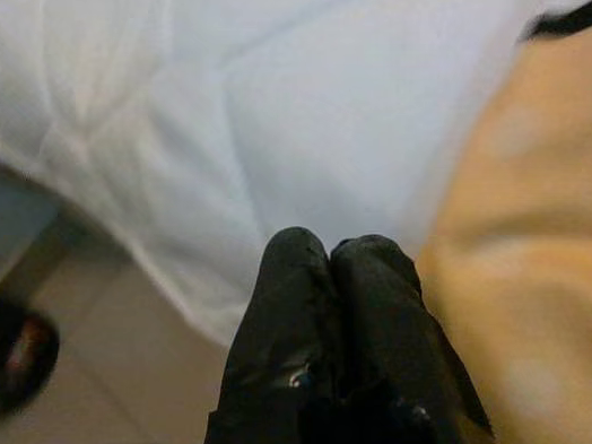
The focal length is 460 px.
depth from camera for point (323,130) Somewhere near 5.4 in.
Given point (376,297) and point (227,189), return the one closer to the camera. Looks like point (376,297).
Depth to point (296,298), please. 2.7 in from the camera.
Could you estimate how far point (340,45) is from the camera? That's 5.6 in.
